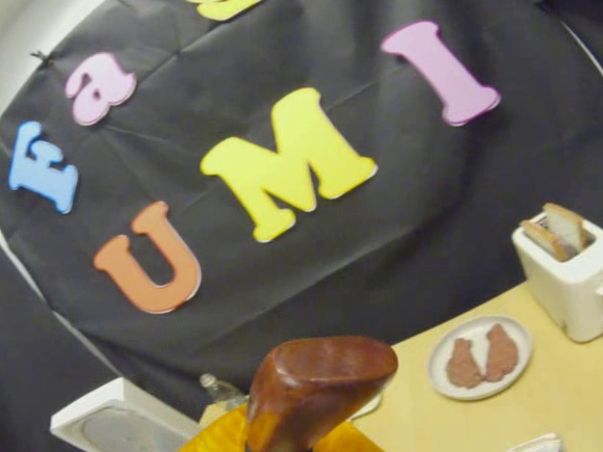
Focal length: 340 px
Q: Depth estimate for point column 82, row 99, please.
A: 791 mm
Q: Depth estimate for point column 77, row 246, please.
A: 864 mm
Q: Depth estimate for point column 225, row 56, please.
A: 748 mm
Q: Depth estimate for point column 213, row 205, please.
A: 846 mm
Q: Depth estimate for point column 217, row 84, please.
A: 771 mm
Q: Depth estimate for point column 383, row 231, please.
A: 790 mm
